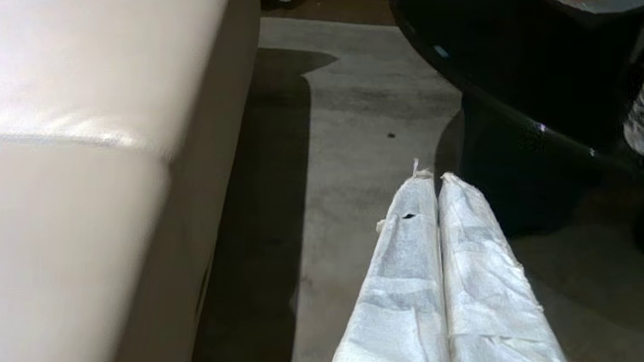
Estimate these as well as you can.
Query: Next: the surface at 33,159 or the surface at 60,61, which is closer to the camera?
Result: The surface at 33,159.
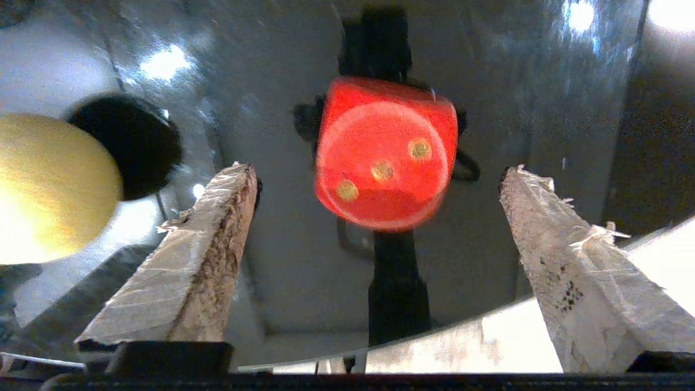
Query: Next: the surface at 55,330 or the surface at 378,111, which is closer to the camera?
Result: The surface at 378,111.
